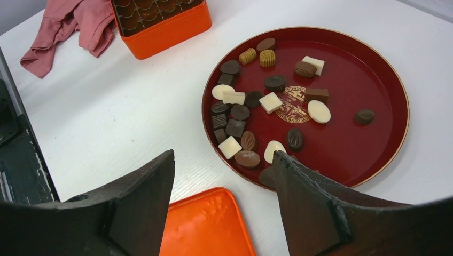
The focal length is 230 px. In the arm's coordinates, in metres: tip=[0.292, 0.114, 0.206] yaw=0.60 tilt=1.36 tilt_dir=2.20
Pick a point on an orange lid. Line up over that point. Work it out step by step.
Orange lid: pixel (205, 231)
Where the gripper would land: (247, 203)
Error right in the picture ≈ -0.058 m
Error up in the picture ≈ -0.035 m
Picture right, in the arm's axes = (cos(yaw), sin(yaw)) = (cos(0.60), sin(0.60)) = (0.825, 0.565)
Picture up, in the arm's axes = (-sin(yaw), cos(yaw)) = (-0.565, 0.825)
Move = error right × picture right + error up × picture up = -0.058 × (0.825, 0.565) + (-0.035) × (-0.565, 0.825) = (-0.028, -0.062) m
Goal = tip + move = (0.292, 0.114) + (-0.028, -0.062) = (0.264, 0.052) m
Distance to move = √((-0.028)² + (-0.062)²) = 0.068 m
Already lined up (within 0.02 m)? 0.068 ≥ 0.02, so no
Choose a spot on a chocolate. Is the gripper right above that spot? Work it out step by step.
Chocolate: pixel (240, 110)
Where the gripper would land: (247, 203)
Error right in the picture ≈ -0.003 m
Error up in the picture ≈ 0.139 m
Picture right, in the arm's axes = (cos(yaw), sin(yaw)) = (cos(0.60), sin(0.60)) = (0.825, 0.565)
Picture up, in the arm's axes = (-sin(yaw), cos(yaw)) = (-0.565, 0.825)
Move = error right × picture right + error up × picture up = -0.003 × (0.825, 0.565) + 0.139 × (-0.565, 0.825) = (-0.081, 0.113) m
Goal = tip + move = (0.292, 0.114) + (-0.081, 0.113) = (0.211, 0.227) m
Distance to move = √((-0.081)² + 0.113²) = 0.139 m
Lined up (within 0.02 m)? 0.139 ≥ 0.02, so no
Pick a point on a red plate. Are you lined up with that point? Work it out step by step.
Red plate: pixel (350, 149)
Where the gripper would land: (247, 203)
Error right in the picture ≈ 0.150 m
Error up in the picture ≈ 0.069 m
Picture right, in the arm's axes = (cos(yaw), sin(yaw)) = (cos(0.60), sin(0.60)) = (0.825, 0.565)
Picture up, in the arm's axes = (-sin(yaw), cos(yaw)) = (-0.565, 0.825)
Move = error right × picture right + error up × picture up = 0.150 × (0.825, 0.565) + 0.069 × (-0.565, 0.825) = (0.085, 0.142) m
Goal = tip + move = (0.292, 0.114) + (0.085, 0.142) = (0.377, 0.256) m
Distance to move = √(0.085² + 0.142²) = 0.165 m
Lined up (within 0.02 m)? 0.165 ≥ 0.02, so no
